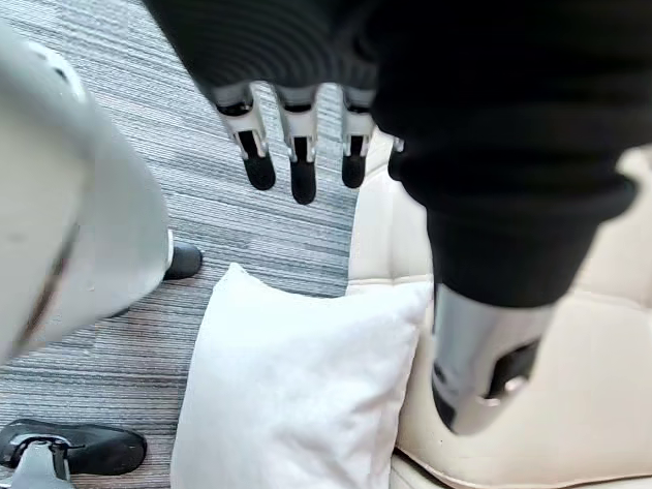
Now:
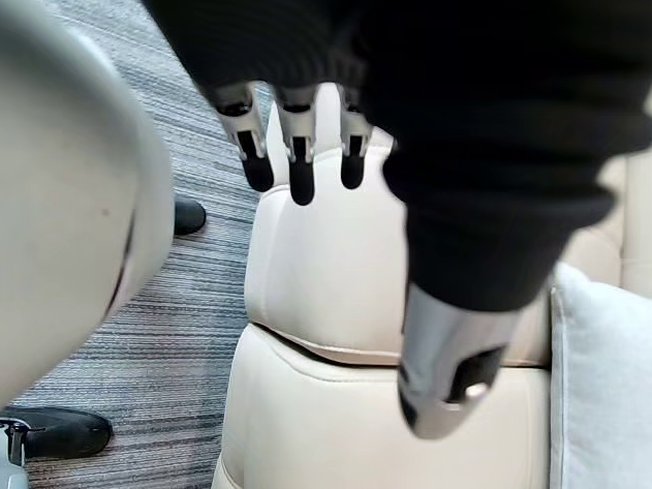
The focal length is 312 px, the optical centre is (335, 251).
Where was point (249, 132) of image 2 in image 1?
on the gripper
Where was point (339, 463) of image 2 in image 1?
out of view
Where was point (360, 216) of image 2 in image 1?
hidden
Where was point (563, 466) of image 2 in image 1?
out of view
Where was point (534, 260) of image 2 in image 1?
on the gripper
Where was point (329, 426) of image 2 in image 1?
out of view
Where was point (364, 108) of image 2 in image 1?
on the gripper
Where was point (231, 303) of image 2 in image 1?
hidden
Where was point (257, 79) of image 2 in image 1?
on the gripper
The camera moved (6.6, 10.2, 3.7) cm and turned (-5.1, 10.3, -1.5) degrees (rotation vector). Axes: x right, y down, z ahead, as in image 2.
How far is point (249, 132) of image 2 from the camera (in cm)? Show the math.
Same point in image 1: it moves with the camera, so can't triangulate
Estimated depth ≈ 12.9 cm
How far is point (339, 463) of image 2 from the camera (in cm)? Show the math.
Same point in image 1: out of view, so can't triangulate
Estimated depth ≈ 28.1 cm
